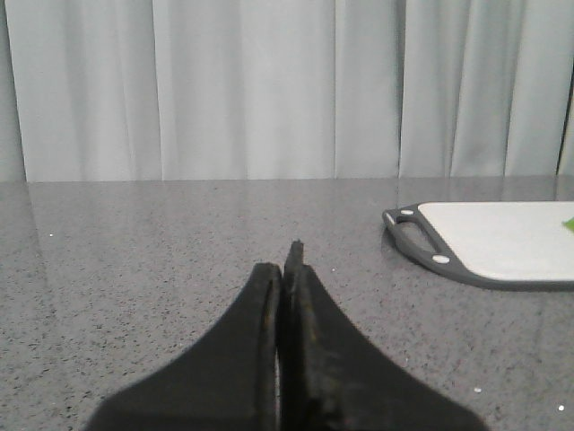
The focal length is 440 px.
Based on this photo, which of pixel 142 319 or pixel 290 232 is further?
pixel 290 232

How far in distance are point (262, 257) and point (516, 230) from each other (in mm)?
288

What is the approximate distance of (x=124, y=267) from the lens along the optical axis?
43.6 cm

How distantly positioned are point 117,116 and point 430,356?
0.652 metres

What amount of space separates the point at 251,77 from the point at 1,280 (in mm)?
474

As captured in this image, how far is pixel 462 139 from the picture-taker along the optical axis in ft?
2.528

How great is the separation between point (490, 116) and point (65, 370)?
72.7 centimetres

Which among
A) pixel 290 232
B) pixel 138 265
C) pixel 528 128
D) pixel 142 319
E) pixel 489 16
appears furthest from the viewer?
pixel 528 128

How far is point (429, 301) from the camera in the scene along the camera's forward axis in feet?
1.176

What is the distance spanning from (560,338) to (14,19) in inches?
32.73

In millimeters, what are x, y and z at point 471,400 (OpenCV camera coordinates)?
(104, 116, 250)

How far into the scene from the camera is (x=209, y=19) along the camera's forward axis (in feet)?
2.338

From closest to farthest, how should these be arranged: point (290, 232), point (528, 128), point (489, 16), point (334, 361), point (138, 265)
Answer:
point (334, 361), point (138, 265), point (290, 232), point (489, 16), point (528, 128)

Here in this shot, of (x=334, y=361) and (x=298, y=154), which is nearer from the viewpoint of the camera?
(x=334, y=361)

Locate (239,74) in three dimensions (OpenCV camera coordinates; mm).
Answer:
(-82, -202, 737)

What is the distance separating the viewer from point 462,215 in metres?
0.552

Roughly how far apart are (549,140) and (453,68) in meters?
0.214

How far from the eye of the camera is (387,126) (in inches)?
29.95

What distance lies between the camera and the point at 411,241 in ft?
1.486

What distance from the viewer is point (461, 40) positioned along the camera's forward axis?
725 millimetres

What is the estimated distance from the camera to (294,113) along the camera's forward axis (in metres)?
0.755

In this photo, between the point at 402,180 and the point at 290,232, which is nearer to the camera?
the point at 290,232

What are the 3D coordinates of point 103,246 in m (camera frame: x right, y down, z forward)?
(-0.204, 0.056, 0.490)
